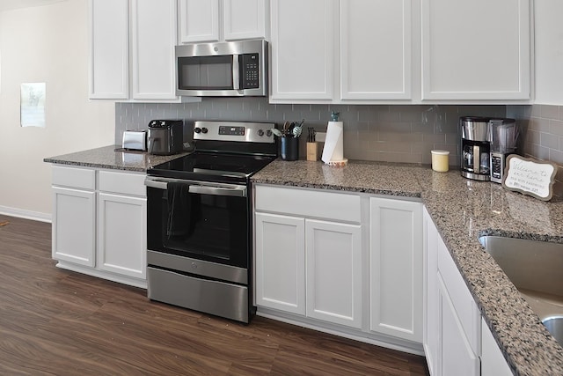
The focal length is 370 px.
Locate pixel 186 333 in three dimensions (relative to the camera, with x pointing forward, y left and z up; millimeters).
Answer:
(2201, 566, -868)

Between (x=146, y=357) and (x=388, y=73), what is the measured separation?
2097mm

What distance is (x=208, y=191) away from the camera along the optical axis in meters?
2.24

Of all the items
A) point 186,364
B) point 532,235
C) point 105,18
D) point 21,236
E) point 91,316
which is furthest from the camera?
point 21,236

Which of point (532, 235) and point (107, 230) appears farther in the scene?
point (107, 230)

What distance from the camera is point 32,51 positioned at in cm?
412

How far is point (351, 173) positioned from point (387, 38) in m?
0.81

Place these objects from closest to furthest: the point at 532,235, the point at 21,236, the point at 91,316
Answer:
the point at 532,235 < the point at 91,316 < the point at 21,236

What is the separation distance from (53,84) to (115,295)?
8.86ft

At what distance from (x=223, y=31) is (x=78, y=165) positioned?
1.45m

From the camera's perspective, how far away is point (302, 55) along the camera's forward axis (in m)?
2.35

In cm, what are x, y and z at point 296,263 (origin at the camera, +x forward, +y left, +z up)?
(216, -9, -44)

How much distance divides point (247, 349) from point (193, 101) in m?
1.96

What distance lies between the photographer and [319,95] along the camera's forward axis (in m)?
2.35

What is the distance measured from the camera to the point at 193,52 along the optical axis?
262 centimetres

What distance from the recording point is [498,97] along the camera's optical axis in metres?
1.96

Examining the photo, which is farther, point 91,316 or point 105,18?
point 105,18

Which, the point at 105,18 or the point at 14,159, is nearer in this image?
the point at 105,18

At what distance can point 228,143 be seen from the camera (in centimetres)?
288

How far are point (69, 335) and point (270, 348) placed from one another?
119cm

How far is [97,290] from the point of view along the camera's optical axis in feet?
8.85

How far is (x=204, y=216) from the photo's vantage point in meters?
2.32

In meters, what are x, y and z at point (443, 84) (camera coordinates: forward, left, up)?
(2.07, -0.91, 0.58)
